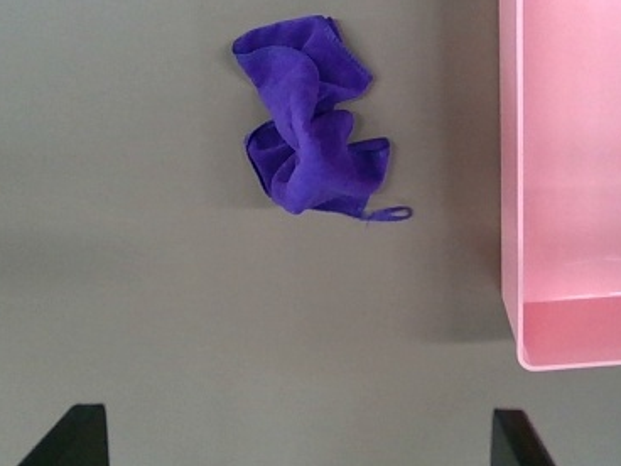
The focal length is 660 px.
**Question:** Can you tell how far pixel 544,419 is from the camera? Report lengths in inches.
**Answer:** around 25.6 in

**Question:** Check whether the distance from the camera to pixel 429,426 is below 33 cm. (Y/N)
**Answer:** N

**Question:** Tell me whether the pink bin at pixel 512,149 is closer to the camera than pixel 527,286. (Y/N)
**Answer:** Y

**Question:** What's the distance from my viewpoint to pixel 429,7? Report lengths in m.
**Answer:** around 0.522 m

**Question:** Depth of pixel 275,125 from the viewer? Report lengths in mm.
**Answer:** around 530 mm

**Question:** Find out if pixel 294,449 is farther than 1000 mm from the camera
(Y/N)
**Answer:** N

